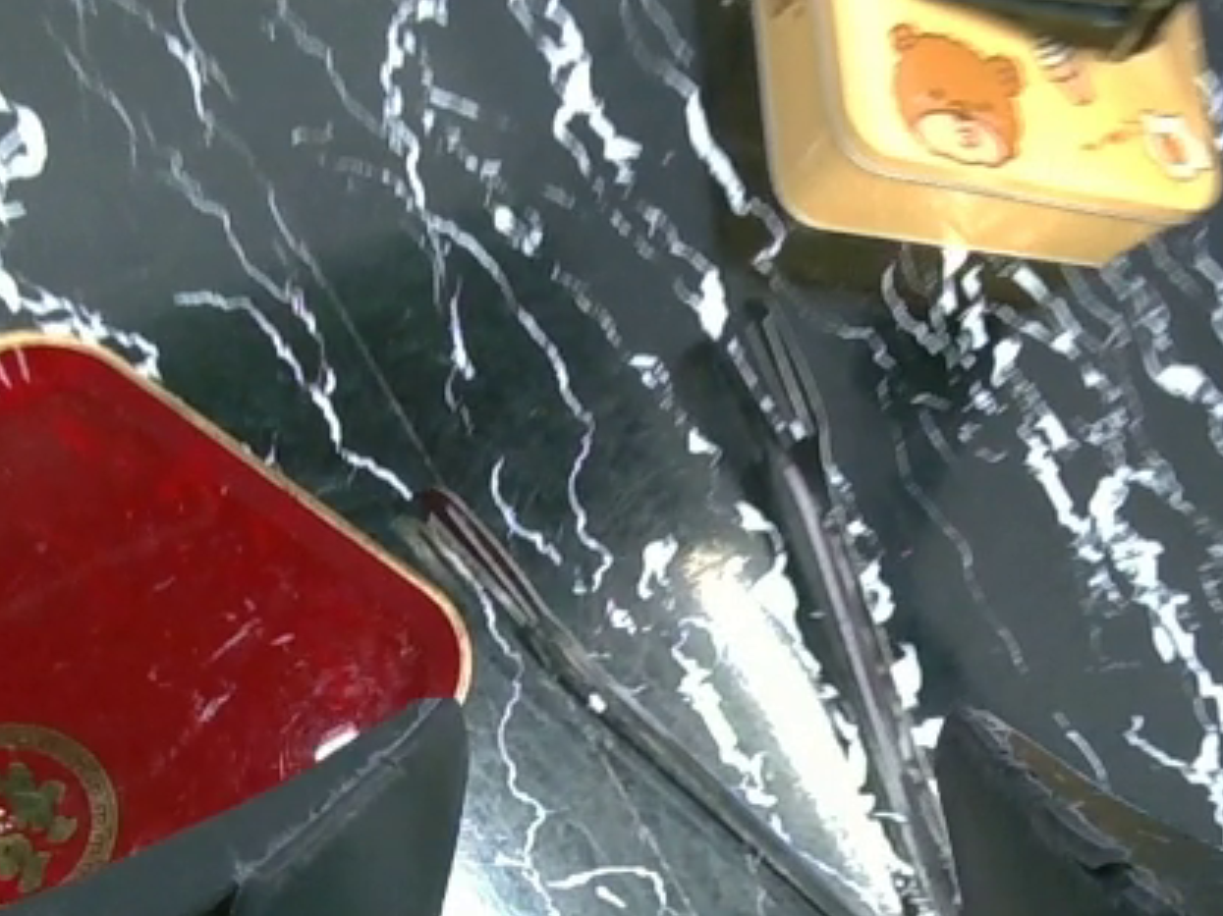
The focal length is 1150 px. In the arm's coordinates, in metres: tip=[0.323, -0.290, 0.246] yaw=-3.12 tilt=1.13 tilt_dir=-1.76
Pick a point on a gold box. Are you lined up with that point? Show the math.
Gold box: at (926, 122)
Going straight down, the gripper lands at: (391, 796)
Offset right in the picture ≈ 0.155 m
Offset up in the picture ≈ 0.240 m
Picture right, in the arm's axes = (cos(yaw), sin(yaw)) = (cos(-3.12), sin(-3.12)) = (-1.000, -0.022)
Picture up, in the arm's axes = (-sin(yaw), cos(yaw)) = (0.022, -1.000)
Move = offset right × picture right + offset up × picture up = 0.155 × (-1.000, -0.022) + 0.240 × (0.022, -1.000) = (-0.150, -0.243) m
Target = tip + move = (0.323, -0.290) + (-0.150, -0.243) = (0.173, -0.533) m
Length of the move = √((-0.150)² + (-0.243)²) = 0.286 m
Lined up (within 0.02 m)? 0.286 ≥ 0.02, so no
